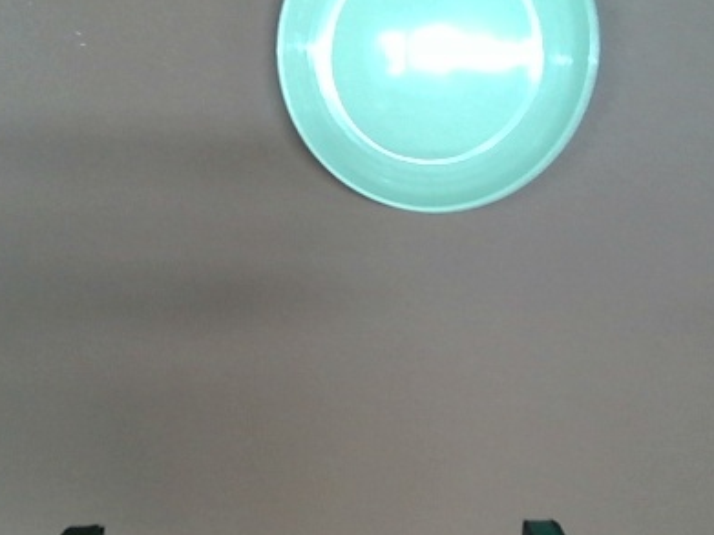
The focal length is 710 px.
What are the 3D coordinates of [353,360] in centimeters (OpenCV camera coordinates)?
(-0.3, 6.8, 51.2)

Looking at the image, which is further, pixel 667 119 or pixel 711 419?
pixel 711 419

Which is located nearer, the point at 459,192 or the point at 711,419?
the point at 459,192

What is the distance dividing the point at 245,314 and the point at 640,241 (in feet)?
0.922

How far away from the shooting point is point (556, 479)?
0.530m

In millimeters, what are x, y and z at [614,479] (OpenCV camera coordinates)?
(195, 160, 529)

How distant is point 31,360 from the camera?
1.702 ft

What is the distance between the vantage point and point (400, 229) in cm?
48.9

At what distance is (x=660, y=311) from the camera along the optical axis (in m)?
0.498

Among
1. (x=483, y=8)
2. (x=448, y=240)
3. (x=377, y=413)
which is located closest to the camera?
(x=483, y=8)

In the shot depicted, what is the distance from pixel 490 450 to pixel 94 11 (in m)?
0.412

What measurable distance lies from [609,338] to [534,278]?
72 mm

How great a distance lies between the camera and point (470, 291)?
0.498 meters

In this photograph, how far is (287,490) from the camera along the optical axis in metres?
0.538

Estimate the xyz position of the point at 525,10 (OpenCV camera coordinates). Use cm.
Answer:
(10.7, -16.4, 45.0)

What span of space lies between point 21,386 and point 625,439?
45.1cm

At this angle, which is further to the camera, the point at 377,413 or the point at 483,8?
the point at 377,413

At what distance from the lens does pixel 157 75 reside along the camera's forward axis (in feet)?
1.540

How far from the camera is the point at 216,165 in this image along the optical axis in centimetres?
48.2

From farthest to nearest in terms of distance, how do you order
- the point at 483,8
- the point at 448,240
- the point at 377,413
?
the point at 377,413
the point at 448,240
the point at 483,8

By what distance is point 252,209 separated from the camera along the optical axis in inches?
19.24

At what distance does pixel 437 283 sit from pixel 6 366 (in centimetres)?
32.2

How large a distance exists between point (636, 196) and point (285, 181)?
0.785ft
